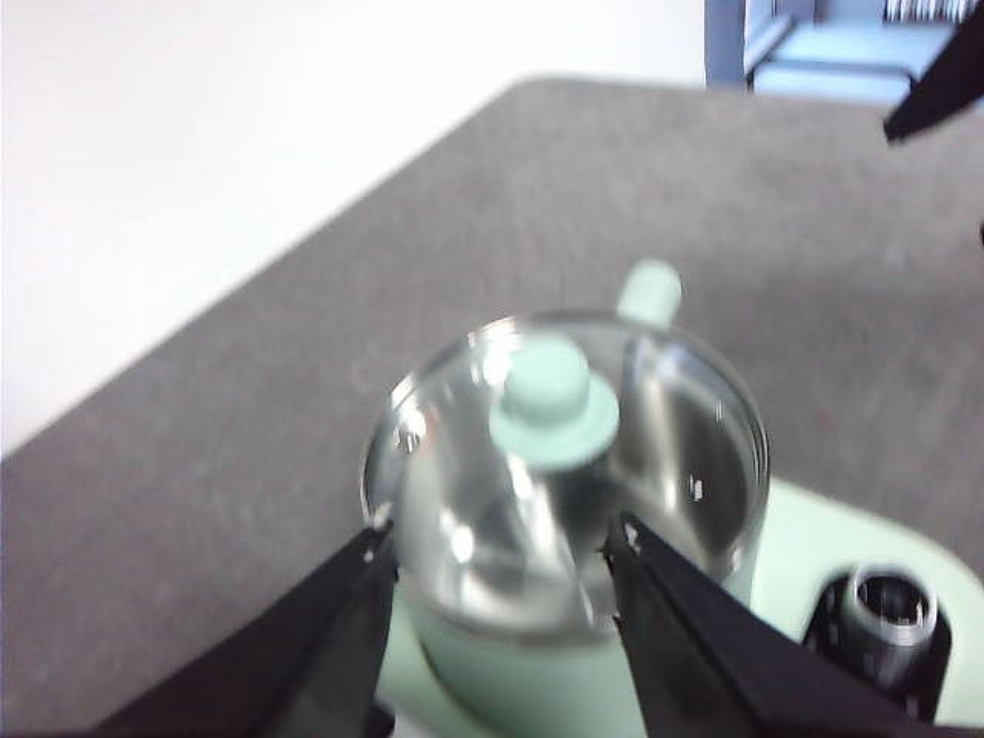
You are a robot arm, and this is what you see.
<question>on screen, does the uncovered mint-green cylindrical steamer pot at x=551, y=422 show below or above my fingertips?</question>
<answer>Above</answer>
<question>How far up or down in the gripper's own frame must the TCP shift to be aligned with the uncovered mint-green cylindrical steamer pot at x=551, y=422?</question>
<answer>1.3 inches down</answer>
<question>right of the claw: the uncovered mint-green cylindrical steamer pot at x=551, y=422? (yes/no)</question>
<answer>Yes</answer>
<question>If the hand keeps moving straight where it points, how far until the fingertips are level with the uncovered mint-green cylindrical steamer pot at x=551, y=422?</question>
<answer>4.8 inches</answer>
